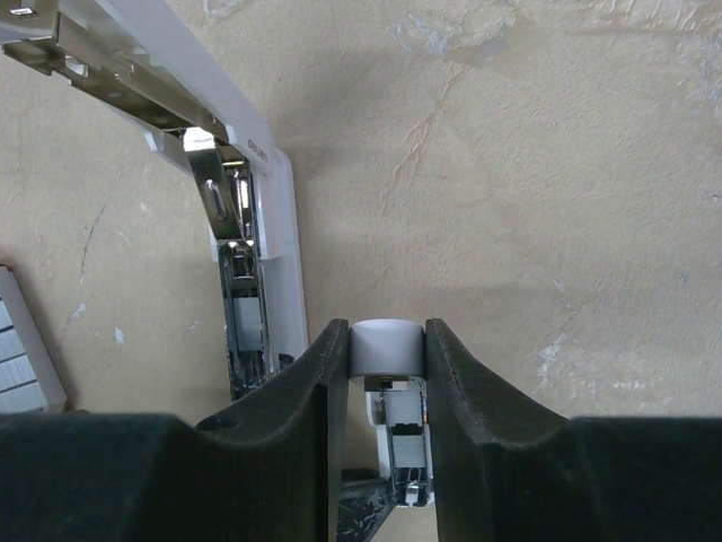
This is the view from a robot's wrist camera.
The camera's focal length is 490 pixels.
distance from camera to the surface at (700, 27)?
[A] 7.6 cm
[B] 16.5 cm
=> B
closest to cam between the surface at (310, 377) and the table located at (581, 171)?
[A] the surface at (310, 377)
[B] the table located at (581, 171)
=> A
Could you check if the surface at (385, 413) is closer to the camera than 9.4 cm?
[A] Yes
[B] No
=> B
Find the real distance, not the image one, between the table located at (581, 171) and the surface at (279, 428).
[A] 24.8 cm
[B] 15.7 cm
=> B
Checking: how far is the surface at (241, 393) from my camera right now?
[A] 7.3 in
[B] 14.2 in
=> A
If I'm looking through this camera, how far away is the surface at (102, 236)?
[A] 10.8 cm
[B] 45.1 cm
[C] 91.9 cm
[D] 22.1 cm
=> D
